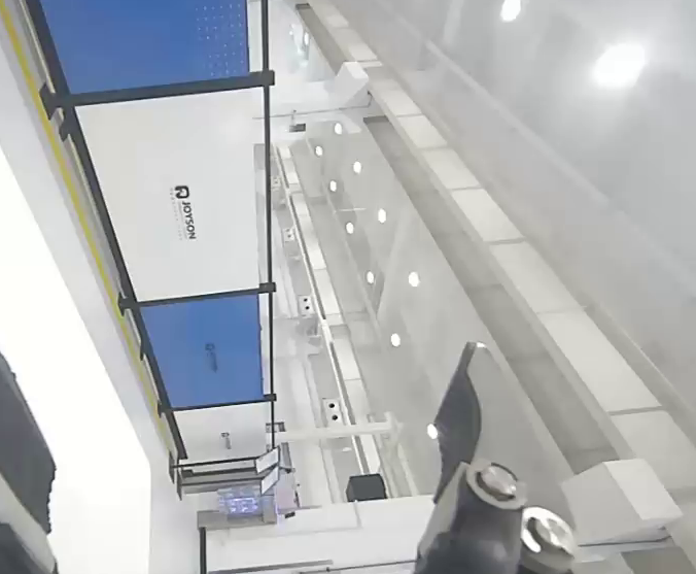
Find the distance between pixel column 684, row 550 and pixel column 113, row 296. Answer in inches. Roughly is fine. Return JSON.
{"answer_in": 127}
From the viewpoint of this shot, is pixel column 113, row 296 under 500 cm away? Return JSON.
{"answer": true}
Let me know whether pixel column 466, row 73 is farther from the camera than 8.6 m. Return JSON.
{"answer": false}
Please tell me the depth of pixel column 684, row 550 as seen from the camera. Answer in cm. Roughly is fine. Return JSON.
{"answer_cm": 297}
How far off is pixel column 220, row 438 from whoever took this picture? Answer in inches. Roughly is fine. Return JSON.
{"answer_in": 121}
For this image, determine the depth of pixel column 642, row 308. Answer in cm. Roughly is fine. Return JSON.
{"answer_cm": 358}
